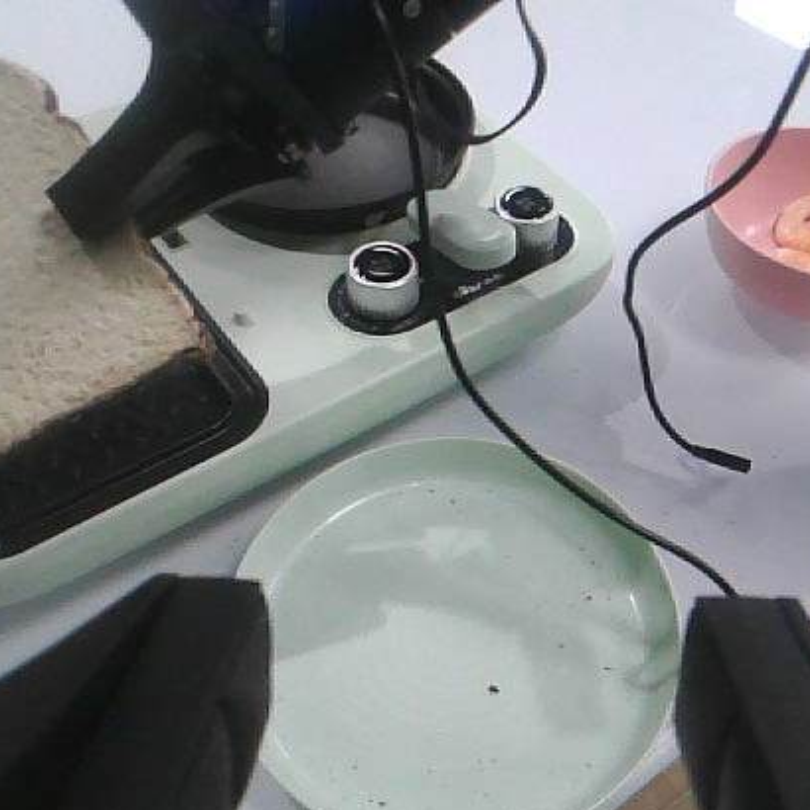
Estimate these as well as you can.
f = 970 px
how wide would u say the silver knob located at (x=380, y=285) is
In meters, please. Tell me briefly.

0.032 meters

The green plate located at (x=477, y=643) and the silver knob located at (x=380, y=285): distance? In meters, please. Tell me briefly.

Straight line: 0.162 meters.

